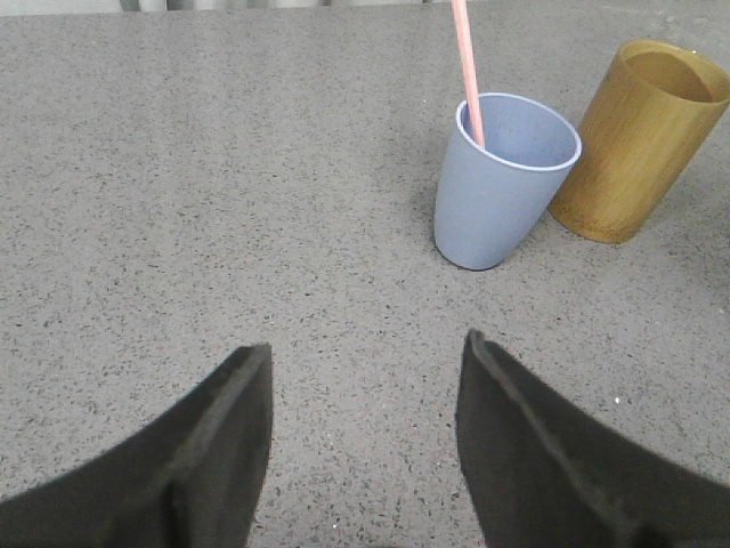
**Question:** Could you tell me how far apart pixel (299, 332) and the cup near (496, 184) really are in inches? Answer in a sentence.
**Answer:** The actual distance between pixel (299, 332) and the cup near (496, 184) is close to 5.8 in.

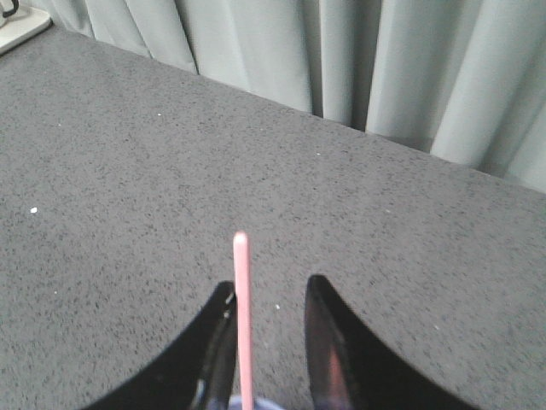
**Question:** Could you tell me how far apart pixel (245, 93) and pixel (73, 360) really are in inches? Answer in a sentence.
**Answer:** The actual distance between pixel (245, 93) and pixel (73, 360) is close to 15.5 in.

